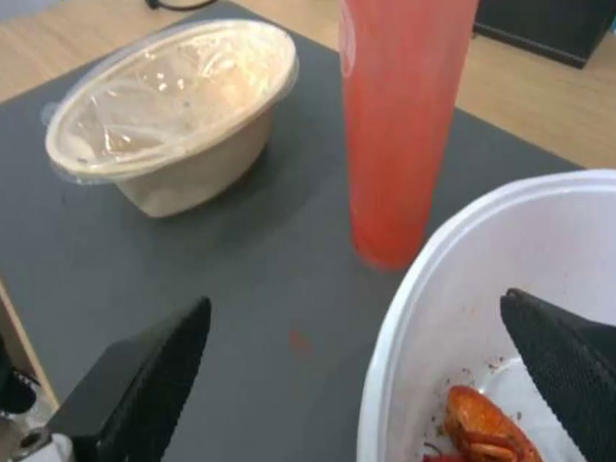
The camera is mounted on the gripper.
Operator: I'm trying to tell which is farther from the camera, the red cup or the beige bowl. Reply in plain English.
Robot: The farther one is the beige bowl.
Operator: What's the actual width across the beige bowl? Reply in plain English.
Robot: That'd be about 0.197m.
